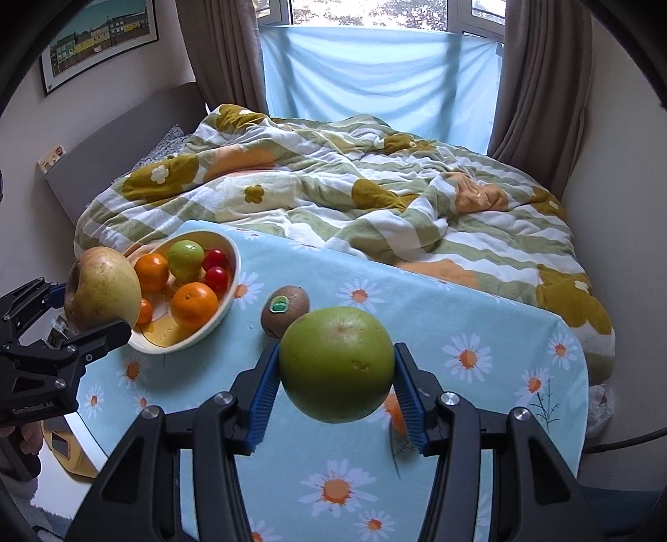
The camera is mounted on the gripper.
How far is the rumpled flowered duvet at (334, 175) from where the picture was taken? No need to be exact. approx. 0.73 metres
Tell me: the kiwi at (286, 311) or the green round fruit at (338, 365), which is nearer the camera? the green round fruit
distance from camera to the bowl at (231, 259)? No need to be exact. approx. 0.32 metres
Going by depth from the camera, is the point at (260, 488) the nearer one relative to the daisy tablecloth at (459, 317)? yes
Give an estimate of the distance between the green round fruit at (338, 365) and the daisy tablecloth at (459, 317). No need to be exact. approx. 0.24 metres
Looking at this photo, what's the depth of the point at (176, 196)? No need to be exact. approx. 0.78 metres
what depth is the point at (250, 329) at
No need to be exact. approx. 0.28 metres
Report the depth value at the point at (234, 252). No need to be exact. approx. 0.31 metres
